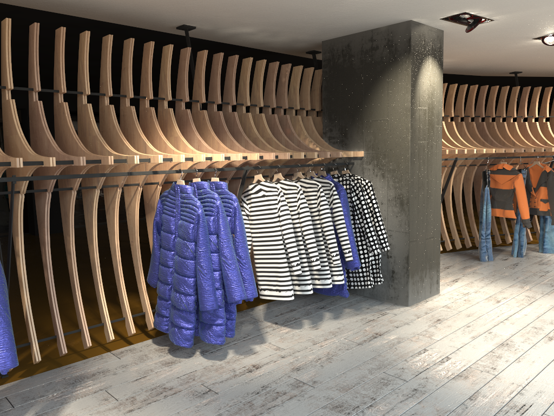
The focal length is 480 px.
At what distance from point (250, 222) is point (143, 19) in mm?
2081

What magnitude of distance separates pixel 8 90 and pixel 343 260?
317 centimetres

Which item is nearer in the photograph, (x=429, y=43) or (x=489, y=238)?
(x=429, y=43)

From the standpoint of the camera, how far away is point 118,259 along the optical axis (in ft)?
13.2

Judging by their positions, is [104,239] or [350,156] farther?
[104,239]

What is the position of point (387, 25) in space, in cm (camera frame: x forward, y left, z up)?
(471, -108, 171)

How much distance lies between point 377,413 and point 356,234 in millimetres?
2077

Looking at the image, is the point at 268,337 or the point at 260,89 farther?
the point at 260,89

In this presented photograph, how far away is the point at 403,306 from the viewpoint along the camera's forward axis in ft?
15.7

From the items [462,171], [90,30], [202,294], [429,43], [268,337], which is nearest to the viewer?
[202,294]

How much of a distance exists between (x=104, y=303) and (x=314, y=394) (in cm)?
185

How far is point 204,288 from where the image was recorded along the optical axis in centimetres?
351

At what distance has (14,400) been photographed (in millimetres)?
3088

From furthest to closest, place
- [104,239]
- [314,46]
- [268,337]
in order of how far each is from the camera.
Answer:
[104,239]
[314,46]
[268,337]

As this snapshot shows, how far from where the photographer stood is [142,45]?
5916 millimetres

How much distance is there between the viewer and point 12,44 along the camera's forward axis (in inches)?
226

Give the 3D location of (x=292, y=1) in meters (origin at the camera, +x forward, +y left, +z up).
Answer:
(3.92, -0.13, 1.61)

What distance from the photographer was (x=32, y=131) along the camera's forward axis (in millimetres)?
3629

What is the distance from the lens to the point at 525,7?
4.18 metres

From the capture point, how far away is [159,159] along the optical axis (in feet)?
11.1

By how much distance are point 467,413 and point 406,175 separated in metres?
2.38

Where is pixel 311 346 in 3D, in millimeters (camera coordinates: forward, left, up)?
(3853, -276, -1181)

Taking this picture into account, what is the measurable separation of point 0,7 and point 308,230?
135 inches
